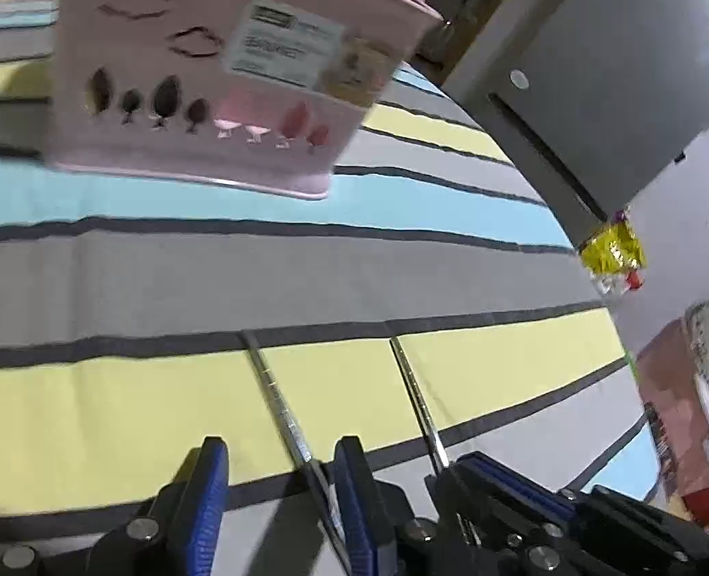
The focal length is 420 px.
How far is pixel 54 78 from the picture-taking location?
11.6 cm

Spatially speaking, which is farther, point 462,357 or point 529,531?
point 462,357

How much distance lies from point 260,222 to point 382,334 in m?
0.070

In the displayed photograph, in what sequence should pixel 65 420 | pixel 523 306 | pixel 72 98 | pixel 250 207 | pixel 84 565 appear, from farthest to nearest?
pixel 523 306 > pixel 250 207 > pixel 72 98 > pixel 65 420 > pixel 84 565

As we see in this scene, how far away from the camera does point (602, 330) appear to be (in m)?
0.297

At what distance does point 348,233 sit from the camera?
201 mm

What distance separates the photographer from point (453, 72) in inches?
110.07

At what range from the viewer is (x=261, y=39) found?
5.25 inches

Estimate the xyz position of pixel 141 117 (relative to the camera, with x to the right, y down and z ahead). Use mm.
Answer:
(-81, -72, 144)

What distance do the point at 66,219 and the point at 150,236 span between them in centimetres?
3.4

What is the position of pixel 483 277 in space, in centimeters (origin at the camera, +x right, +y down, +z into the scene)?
(7.6, -0.7, 24.0)

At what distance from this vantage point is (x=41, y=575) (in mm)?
48

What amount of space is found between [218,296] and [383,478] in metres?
0.088

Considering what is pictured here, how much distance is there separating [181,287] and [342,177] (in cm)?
12.1

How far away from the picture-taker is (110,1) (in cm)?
10.0

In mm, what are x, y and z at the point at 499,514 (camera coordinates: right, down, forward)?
(53, 74, 122)

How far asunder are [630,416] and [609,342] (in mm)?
61

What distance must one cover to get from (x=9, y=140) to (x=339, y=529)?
210 mm

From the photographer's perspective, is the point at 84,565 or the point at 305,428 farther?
the point at 305,428

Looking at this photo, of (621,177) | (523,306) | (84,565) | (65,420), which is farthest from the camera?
(621,177)

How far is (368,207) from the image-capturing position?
0.732 feet

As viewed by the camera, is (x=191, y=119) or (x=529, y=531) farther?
(x=191, y=119)

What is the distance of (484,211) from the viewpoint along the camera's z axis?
0.945ft
